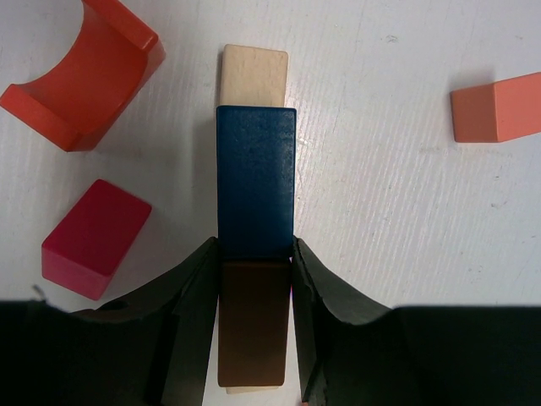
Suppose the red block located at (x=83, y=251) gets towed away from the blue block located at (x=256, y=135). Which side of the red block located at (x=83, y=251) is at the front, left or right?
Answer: left
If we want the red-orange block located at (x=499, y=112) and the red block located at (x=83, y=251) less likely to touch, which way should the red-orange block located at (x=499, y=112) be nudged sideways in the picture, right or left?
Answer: right
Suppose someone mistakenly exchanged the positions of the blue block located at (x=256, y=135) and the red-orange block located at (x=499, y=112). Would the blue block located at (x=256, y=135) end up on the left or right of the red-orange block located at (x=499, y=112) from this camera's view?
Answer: right
